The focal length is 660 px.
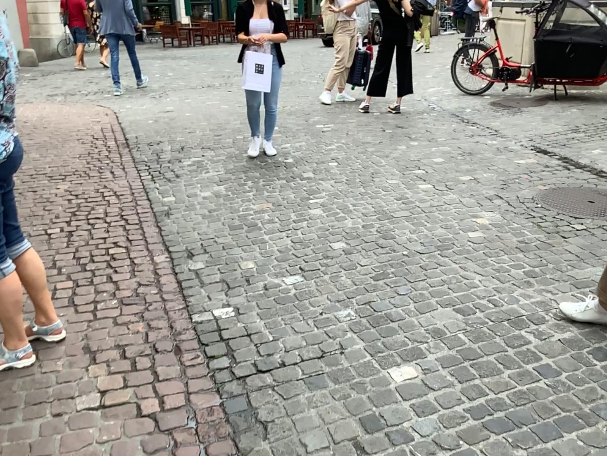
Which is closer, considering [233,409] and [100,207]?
[233,409]

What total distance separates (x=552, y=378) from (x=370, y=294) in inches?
40.0

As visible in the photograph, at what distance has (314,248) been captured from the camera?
383 centimetres

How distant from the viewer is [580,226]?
3.97 meters

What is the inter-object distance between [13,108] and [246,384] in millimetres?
1367

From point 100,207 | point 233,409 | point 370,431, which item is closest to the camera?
point 370,431

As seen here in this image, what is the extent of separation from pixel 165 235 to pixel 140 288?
785 millimetres

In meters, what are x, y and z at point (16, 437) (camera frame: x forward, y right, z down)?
(2.31, -1.00, 0.73)

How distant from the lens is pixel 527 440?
7.00 feet

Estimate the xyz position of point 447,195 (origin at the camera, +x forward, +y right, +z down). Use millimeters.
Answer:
(4624, 1016, -229)

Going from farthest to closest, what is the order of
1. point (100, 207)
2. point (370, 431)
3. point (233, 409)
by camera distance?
point (100, 207)
point (233, 409)
point (370, 431)

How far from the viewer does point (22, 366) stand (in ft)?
8.84

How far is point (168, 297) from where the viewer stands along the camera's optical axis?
3.36 m

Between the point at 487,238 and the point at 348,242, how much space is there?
812 millimetres

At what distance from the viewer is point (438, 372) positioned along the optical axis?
100 inches

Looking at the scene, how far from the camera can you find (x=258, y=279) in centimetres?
350

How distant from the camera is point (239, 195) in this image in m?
4.88

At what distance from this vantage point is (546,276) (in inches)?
129

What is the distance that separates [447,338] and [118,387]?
4.44ft

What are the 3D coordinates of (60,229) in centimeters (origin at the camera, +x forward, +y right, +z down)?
(441, -160, 1)

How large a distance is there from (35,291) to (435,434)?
5.51ft

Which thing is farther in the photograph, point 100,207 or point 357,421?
point 100,207
